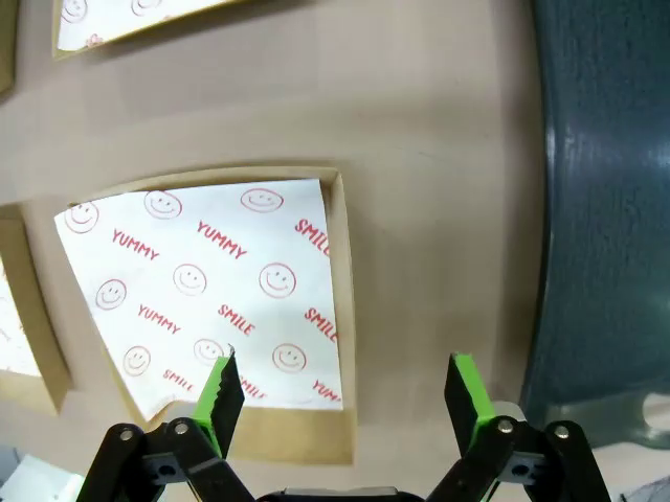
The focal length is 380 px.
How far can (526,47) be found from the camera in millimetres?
132

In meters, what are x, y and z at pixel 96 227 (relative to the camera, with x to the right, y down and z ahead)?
(-0.111, -0.015, 0.149)

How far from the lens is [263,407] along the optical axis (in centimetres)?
20.0

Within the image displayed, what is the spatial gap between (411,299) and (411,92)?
0.091m

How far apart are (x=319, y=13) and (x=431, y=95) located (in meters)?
0.060

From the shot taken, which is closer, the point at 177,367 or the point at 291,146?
the point at 291,146

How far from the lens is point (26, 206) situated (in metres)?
0.178

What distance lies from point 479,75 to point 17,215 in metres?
0.275

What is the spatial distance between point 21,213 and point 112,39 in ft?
0.421

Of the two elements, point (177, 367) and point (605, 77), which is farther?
point (177, 367)

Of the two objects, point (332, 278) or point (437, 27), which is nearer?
point (437, 27)

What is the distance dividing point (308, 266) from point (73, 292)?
0.498 ft

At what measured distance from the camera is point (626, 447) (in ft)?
0.612

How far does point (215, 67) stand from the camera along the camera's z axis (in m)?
0.148

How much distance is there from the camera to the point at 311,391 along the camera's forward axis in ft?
0.629

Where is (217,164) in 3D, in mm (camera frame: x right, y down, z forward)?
(-55, -43, 161)

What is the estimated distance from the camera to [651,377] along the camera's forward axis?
170 mm

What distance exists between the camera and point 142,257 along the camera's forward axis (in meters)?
0.161

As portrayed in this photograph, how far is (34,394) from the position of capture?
21.1 cm

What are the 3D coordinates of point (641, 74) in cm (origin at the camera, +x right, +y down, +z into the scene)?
(14.2, -8.7, 12.3)
